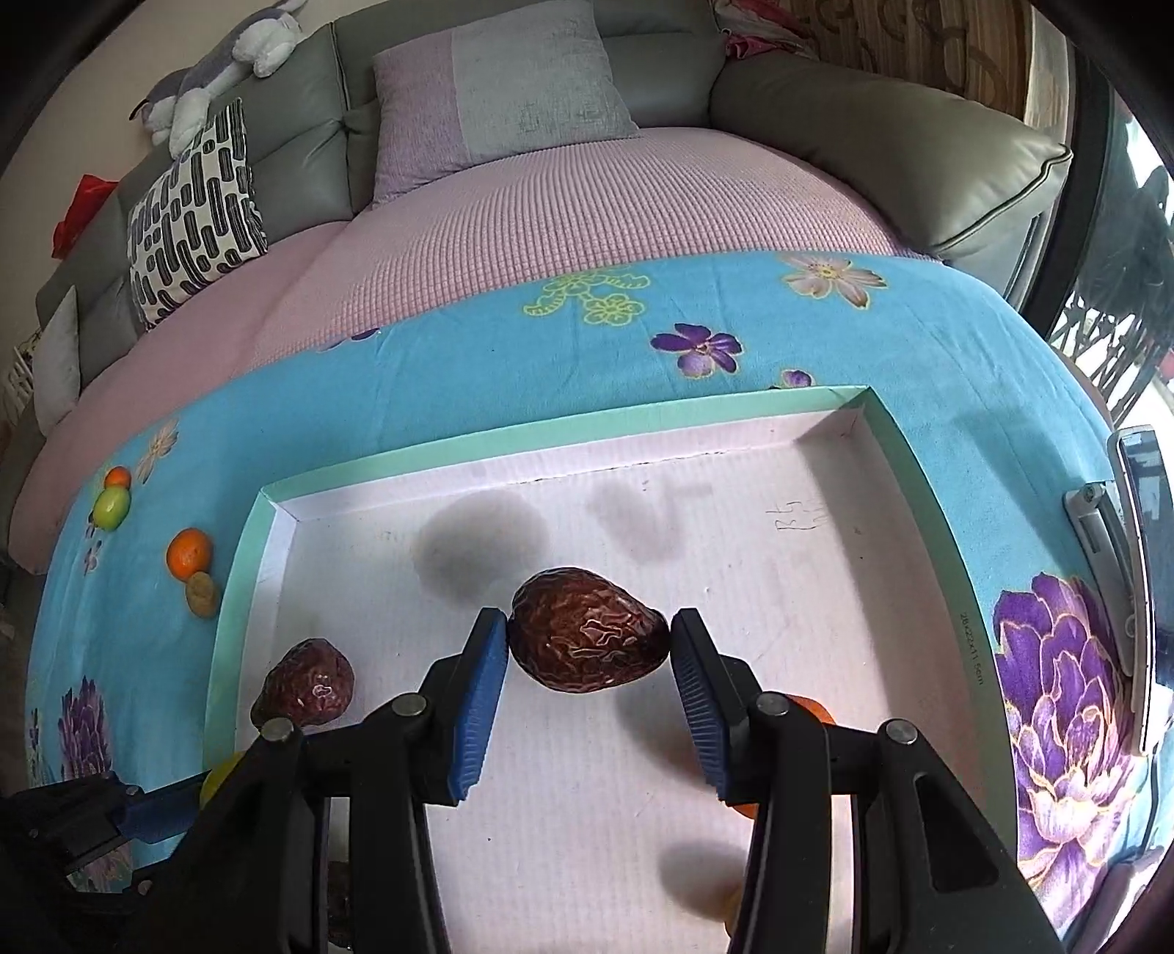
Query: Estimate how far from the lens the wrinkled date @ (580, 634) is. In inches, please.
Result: 4.3 in.
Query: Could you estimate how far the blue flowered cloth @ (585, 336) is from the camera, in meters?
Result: 0.245 m.
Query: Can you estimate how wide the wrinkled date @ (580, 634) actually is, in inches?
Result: 1.6 in.
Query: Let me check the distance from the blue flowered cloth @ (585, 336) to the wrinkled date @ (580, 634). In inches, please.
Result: 7.3 in.
